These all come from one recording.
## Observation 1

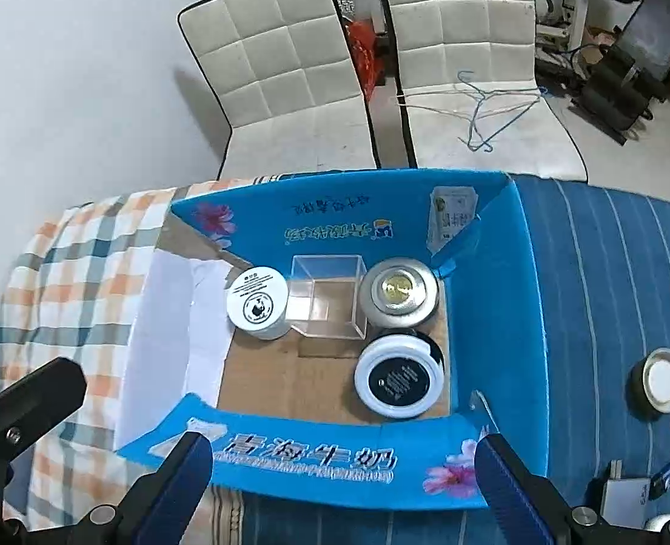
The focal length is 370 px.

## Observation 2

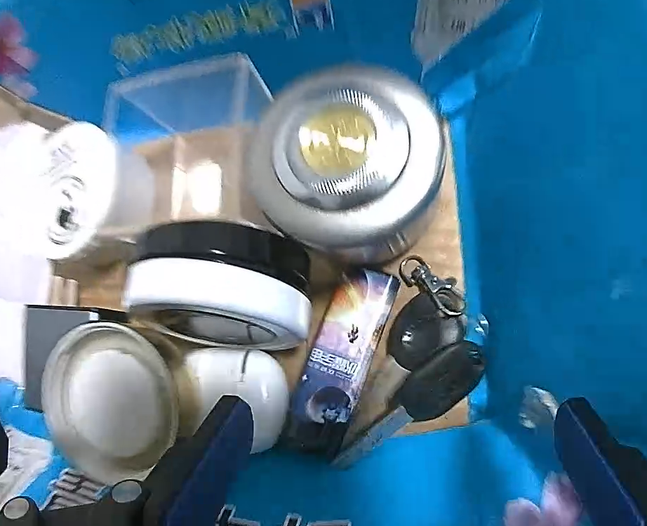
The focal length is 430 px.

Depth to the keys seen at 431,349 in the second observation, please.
It's about 159 millimetres away.

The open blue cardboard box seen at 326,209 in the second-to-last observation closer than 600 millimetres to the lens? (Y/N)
Y

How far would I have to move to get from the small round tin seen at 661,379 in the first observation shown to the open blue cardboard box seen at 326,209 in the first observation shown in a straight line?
Roughly 358 millimetres in a straight line.

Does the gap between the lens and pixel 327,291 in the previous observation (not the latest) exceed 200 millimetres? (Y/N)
Y

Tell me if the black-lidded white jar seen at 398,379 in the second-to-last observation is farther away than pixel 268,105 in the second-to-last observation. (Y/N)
N

